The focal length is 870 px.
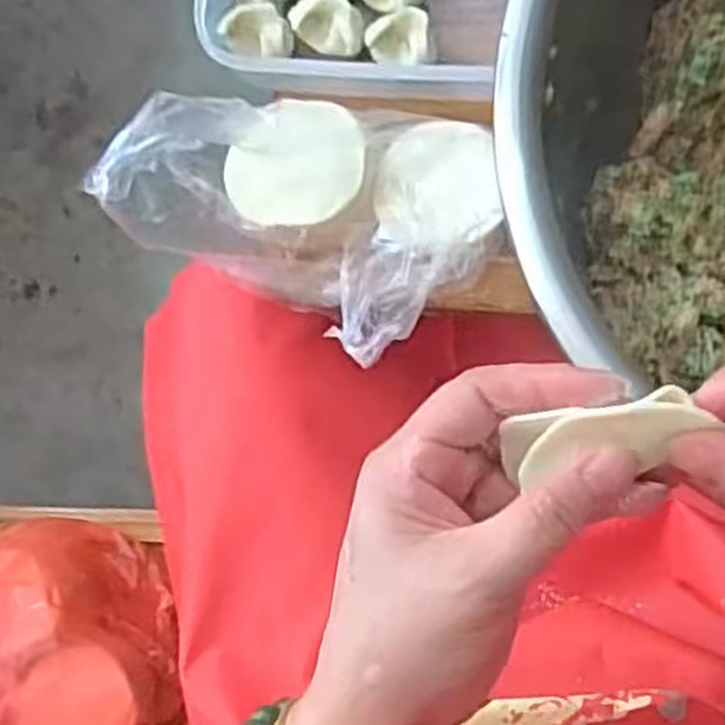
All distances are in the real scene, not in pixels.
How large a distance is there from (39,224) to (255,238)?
0.808m

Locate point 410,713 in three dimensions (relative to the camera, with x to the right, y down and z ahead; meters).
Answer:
(0.014, 0.105, 0.251)

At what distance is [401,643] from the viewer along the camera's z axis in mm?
246

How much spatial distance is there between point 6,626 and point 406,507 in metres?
0.388

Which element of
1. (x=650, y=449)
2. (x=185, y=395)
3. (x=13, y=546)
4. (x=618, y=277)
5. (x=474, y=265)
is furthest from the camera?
(x=13, y=546)

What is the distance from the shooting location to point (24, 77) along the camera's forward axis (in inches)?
50.22

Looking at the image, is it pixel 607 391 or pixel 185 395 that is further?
pixel 185 395

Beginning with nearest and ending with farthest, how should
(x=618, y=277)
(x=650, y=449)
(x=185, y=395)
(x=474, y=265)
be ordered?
(x=650, y=449), (x=618, y=277), (x=474, y=265), (x=185, y=395)

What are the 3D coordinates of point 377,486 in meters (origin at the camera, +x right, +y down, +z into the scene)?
(0.005, 0.039, 0.270)

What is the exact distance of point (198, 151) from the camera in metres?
0.501

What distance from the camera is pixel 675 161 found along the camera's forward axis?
44.8cm

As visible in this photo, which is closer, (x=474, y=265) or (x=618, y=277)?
(x=618, y=277)

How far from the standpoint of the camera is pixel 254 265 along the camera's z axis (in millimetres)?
506

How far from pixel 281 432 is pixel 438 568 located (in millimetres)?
290

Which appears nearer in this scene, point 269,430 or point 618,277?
point 618,277

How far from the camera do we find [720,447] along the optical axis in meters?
0.242

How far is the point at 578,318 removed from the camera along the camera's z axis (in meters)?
0.361

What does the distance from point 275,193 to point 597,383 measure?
0.296 m

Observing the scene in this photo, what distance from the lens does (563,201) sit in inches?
15.74

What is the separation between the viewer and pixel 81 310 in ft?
3.934

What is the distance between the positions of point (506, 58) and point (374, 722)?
0.912 ft

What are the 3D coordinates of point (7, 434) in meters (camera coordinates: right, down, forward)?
(-0.450, 0.098, 1.184)

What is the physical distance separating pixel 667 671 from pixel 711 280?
19.4 cm
